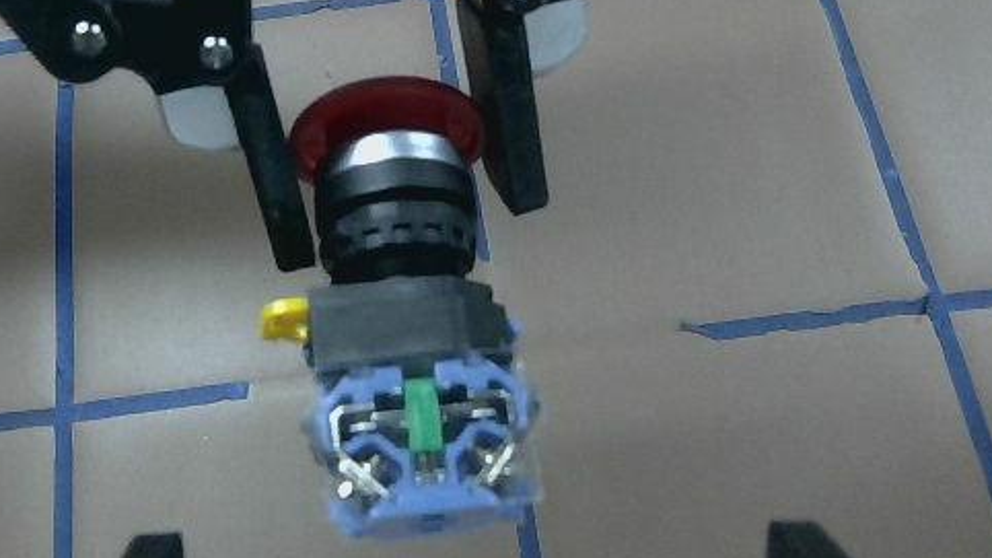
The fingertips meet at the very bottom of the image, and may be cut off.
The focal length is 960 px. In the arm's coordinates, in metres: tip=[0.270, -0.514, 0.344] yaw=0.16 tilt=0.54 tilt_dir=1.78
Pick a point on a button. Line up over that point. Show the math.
Button: at (406, 338)
Where the gripper would land: (470, 552)
Error right in the image: about -0.010 m
Error up in the image: about 0.028 m
Image right, in the arm's axes = (cos(yaw), sin(yaw)) = (cos(0.16), sin(0.16)) = (0.987, 0.159)
Image up, in the arm's axes = (-sin(yaw), cos(yaw)) = (-0.159, 0.987)
Move = error right * image right + error up * image up = -0.010 * (0.987, 0.159) + 0.028 * (-0.159, 0.987) = (-0.014, 0.026) m
Goal = tip + move = (0.270, -0.514) + (-0.014, 0.026) = (0.256, -0.488) m
Length of the move = sqrt((-0.014)^2 + 0.026^2) = 0.030 m
Lined up before the move (within 0.02 m)? 0.030 >= 0.02, so no
